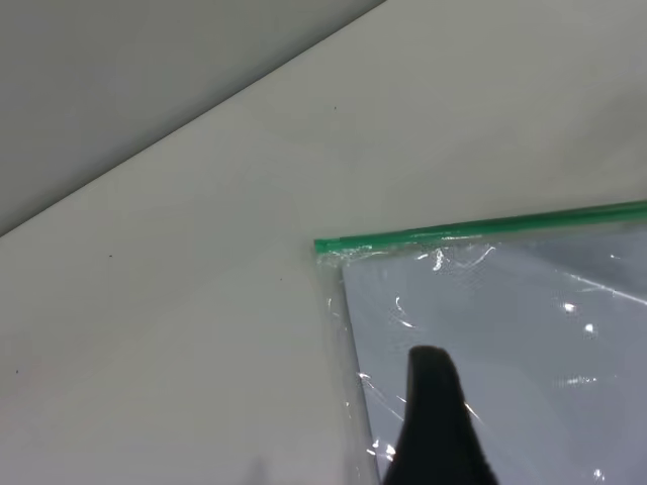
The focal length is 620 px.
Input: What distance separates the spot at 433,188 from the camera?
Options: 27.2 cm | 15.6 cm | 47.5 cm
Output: 47.5 cm
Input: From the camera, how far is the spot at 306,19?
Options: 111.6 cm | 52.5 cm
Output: 52.5 cm
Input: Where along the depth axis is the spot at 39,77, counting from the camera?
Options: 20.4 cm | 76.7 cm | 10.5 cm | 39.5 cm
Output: 39.5 cm
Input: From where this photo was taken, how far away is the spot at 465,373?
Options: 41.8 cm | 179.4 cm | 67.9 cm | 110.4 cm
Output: 41.8 cm
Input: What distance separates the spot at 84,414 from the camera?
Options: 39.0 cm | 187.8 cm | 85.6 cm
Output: 39.0 cm
